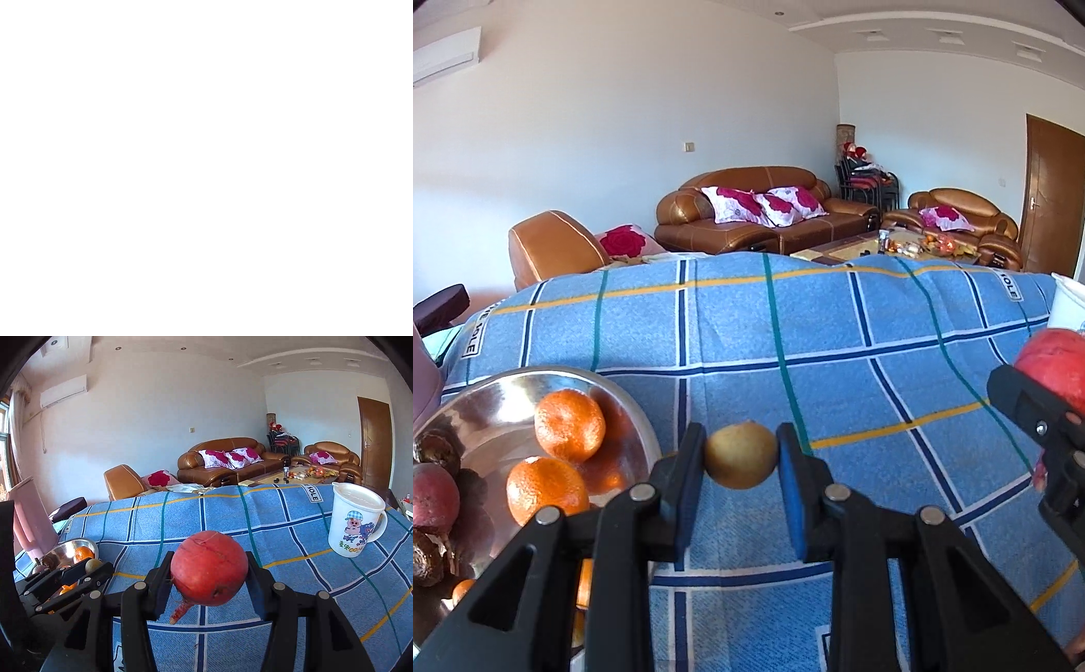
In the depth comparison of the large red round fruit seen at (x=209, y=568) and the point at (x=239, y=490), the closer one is the large red round fruit seen at (x=209, y=568).
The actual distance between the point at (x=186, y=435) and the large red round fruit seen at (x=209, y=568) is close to 286 centimetres.
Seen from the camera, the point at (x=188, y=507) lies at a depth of 30 centimetres.
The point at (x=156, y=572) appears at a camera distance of 9 centimetres.
